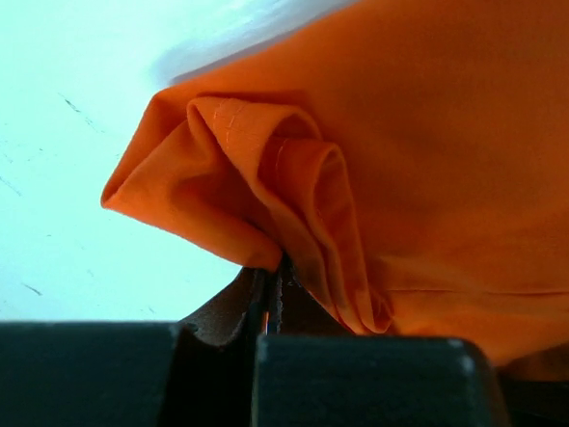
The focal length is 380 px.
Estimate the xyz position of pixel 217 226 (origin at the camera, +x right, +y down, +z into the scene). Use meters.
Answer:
(-0.021, 0.004, 0.119)

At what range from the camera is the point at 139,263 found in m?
0.185

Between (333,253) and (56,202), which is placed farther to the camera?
(56,202)

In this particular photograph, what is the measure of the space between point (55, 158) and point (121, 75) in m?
0.053

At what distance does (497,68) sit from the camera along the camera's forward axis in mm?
83

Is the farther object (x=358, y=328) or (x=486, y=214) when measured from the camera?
(x=358, y=328)

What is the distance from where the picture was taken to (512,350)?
143mm

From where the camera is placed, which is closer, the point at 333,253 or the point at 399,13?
the point at 399,13

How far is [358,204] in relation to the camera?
0.388 feet

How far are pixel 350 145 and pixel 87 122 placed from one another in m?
0.086

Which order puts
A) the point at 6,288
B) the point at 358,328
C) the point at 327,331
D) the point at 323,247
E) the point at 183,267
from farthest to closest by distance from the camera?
the point at 6,288
the point at 183,267
the point at 358,328
the point at 323,247
the point at 327,331

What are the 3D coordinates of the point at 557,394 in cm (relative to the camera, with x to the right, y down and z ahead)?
(11.0, 7.3, 14.8)

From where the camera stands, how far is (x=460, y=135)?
95mm

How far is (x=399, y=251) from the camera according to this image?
0.125m

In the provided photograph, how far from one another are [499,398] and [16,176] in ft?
0.581

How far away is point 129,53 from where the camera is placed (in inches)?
4.02

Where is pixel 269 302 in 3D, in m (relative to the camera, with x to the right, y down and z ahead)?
(-0.004, 0.022, 0.093)

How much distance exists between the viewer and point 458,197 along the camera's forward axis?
10.7cm

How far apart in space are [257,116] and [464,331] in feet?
0.374

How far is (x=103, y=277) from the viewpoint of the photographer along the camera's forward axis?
0.202 metres

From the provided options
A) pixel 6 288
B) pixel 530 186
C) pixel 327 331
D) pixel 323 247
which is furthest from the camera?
pixel 6 288

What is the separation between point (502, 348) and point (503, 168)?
0.083 m

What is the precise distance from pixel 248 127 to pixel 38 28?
6.4 cm
